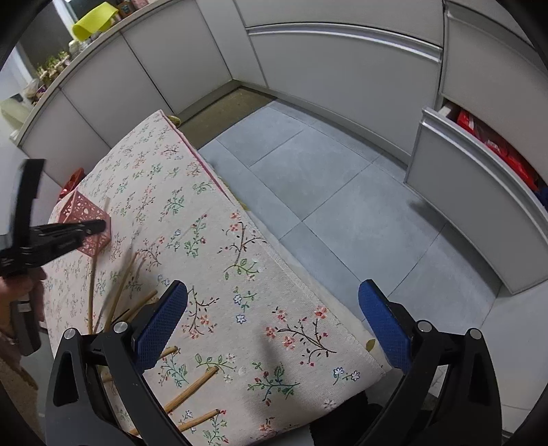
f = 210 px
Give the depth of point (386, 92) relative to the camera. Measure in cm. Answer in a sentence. Seen from the camera, point (386, 92) lies at a depth of 38.3 centimeters.
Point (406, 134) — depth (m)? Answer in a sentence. Relative to the camera, point (406, 134) sits at a depth of 0.429 meters.
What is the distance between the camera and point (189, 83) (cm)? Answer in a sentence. Point (189, 83) lies at roughly 89.9 centimeters from the camera.
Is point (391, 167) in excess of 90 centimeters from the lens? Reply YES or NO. NO
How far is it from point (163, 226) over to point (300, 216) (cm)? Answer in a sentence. Point (300, 216) lies at a distance from point (163, 226) of about 38.6 centimeters.
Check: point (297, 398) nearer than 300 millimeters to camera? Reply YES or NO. YES
